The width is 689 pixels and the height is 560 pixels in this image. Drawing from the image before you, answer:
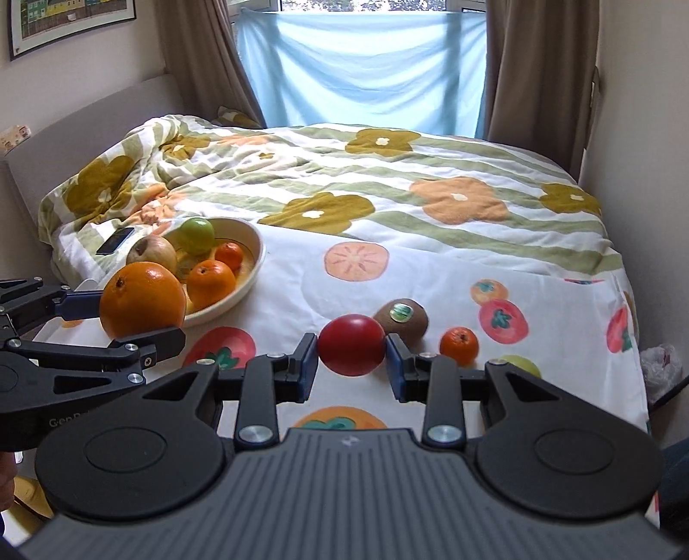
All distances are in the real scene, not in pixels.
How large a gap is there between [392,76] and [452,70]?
29.5 centimetres

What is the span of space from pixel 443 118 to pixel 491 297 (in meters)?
1.36

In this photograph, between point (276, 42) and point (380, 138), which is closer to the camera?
point (380, 138)

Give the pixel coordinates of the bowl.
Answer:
(254, 254)

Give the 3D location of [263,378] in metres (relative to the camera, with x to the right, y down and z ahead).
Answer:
(-0.023, 0.031, 0.083)

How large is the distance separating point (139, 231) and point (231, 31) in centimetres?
120.1

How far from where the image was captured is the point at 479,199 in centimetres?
83.9

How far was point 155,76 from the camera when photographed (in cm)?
130.7

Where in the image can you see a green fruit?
[523,365]

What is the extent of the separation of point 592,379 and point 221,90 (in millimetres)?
1965

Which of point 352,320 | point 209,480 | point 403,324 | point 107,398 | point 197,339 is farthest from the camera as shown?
point 197,339

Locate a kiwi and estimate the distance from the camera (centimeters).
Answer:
[403, 321], 28.1 centimeters

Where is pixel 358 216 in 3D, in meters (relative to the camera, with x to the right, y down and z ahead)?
(0.026, -0.123, 0.782)

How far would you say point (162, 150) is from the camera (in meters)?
1.09

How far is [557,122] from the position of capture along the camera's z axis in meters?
1.10

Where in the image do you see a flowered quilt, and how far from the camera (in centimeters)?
(388, 181), 92.3 centimeters

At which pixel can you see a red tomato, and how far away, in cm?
(352, 345), 12.9 cm

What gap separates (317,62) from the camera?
1384mm

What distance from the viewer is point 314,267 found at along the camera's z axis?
394 millimetres

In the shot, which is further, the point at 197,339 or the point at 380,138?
the point at 380,138

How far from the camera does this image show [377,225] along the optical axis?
747 millimetres

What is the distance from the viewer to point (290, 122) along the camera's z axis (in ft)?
5.36

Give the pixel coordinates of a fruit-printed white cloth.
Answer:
(302, 293)
